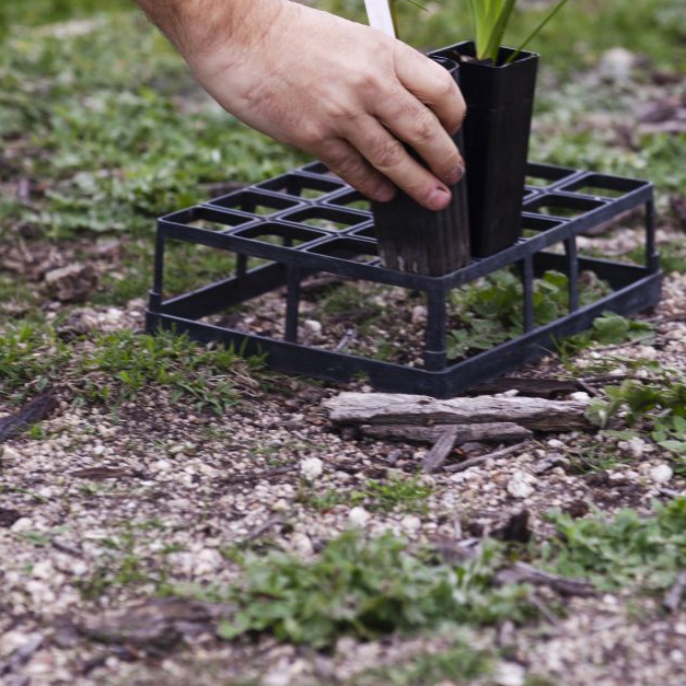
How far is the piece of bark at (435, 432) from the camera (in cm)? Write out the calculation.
Edge pixels: (361, 433), (532, 431)
True size ≈ 31.7 cm
Apparent size = √((532 − 361)² + (433 − 431)²) = 171 px
Focal length ≈ 1680 px
Depth = focal length × true size / apparent size = 1680 × 31.7 / 171 = 311.4 cm
